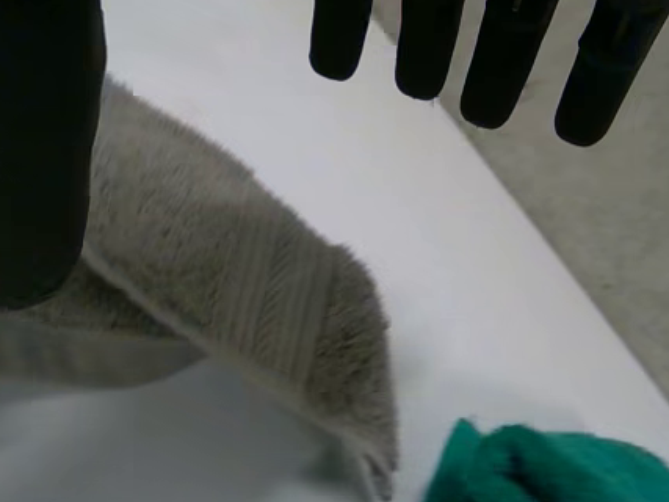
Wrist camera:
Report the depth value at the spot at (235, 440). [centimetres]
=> Maybe 21.6 centimeters.
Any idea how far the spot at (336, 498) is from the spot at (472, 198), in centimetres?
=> Close to 33.4 centimeters.
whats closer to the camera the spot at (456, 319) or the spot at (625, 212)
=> the spot at (456, 319)
